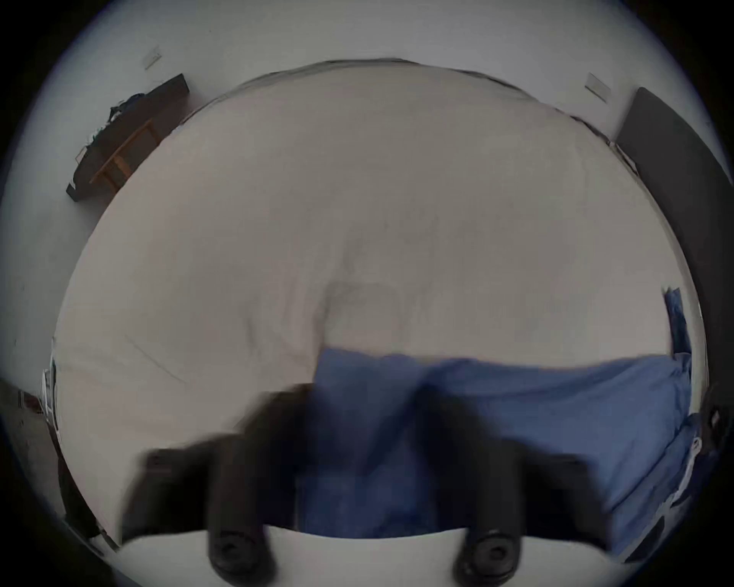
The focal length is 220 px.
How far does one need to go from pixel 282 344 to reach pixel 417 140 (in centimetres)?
24.4

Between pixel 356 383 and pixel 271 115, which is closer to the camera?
pixel 356 383

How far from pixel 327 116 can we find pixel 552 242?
12.78 inches

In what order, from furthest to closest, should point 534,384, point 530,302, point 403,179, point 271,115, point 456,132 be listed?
point 271,115
point 456,132
point 403,179
point 530,302
point 534,384

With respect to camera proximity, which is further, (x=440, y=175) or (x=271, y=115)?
(x=271, y=115)

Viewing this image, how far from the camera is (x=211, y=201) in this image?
18.0 centimetres

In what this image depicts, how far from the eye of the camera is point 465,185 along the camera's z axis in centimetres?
16.7

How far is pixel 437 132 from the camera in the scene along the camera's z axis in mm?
213

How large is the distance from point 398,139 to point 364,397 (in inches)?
9.89

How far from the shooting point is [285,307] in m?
0.13

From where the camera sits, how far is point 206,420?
0.321 ft

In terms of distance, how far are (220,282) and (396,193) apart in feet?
0.50

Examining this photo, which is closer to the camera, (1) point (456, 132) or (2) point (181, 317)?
(2) point (181, 317)

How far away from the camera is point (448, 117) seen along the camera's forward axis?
23.8cm

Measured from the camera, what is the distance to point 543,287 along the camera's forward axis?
0.12 metres

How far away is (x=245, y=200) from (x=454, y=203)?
18.8cm

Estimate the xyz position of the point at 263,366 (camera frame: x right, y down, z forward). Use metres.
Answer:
(-0.060, 0.042, 0.113)

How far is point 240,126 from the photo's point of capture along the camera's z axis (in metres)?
0.28

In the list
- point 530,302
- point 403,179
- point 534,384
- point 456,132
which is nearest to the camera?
point 534,384

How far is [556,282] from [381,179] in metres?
0.17

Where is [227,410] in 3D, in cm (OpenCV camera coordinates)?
(-8.4, 7.0, 10.2)

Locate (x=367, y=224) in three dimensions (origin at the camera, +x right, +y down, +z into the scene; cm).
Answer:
(0.0, -5.0, 15.0)

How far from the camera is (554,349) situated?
0.350 ft
